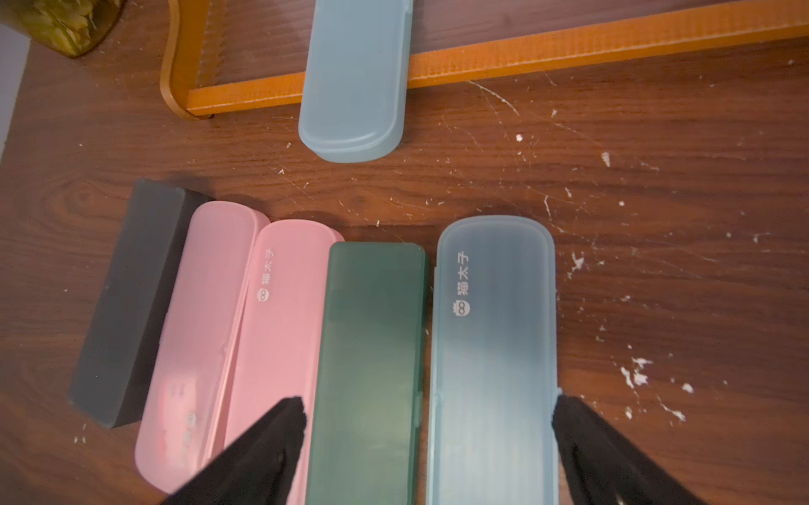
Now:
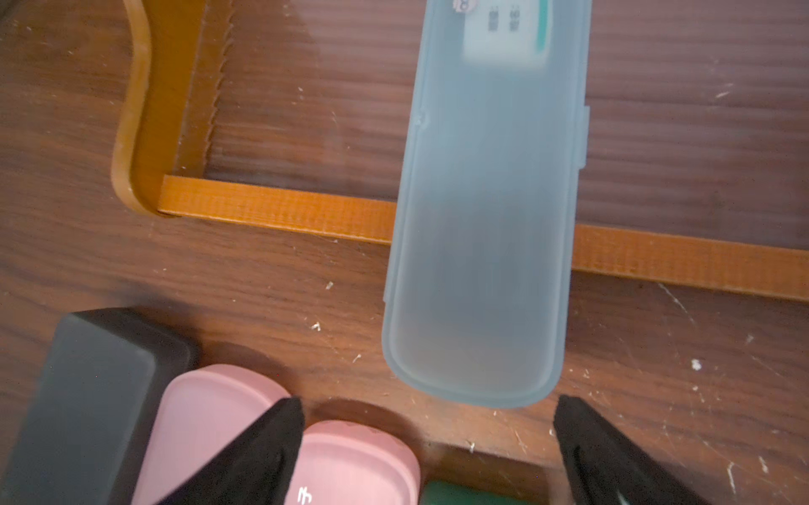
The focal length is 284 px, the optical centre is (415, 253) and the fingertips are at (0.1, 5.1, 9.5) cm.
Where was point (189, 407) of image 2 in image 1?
[207, 219]
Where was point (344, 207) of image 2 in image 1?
[287, 80]
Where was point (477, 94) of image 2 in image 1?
out of view
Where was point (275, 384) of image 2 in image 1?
[257, 208]
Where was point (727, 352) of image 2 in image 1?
[539, 125]
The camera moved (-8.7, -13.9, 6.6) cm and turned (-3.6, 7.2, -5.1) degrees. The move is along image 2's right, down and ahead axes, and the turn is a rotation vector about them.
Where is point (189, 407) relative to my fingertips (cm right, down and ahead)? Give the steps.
In image 1: (207, 219)
Lens distortion: small
With the camera's turn undone = (207, 219) rotated by (3.6, -7.2, 5.1) degrees = (148, 173)
Disparity in y = 173 - 407 = -234 px
Pixels from centre = 173 - 253 = -80 px
Depth = (focal length * move down - pixels from centre * move ahead) / disparity = (284 * (-13.9) - (-80) * 6.6) / (-234) = (-3947.6 - (-528)) / (-234) = -3419.6 / (-234) = 14.6 cm
Right of the camera ≈ -11.7 cm
Down from the camera ≈ 7.4 cm
From the fingertips = (right, down, depth) - fingertips = (-11.7, 7.4, 14.6) - (0.1, 5.1, 9.5) = (-11.8, 2.3, 5.1) cm
Between the fingers? no
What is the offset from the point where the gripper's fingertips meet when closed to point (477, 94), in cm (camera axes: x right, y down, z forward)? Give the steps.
In image 1: out of view, so can't triangulate
Depth by eye ≈ 13.4 cm
Right of the camera ≈ 2.9 cm
Down from the camera ≈ -7.0 cm
From the fingertips = (right, down, depth) - fingertips = (2.9, -7.0, 13.4) - (0.1, 5.1, 9.5) = (2.8, -12.1, 3.9) cm
Between the fingers? no
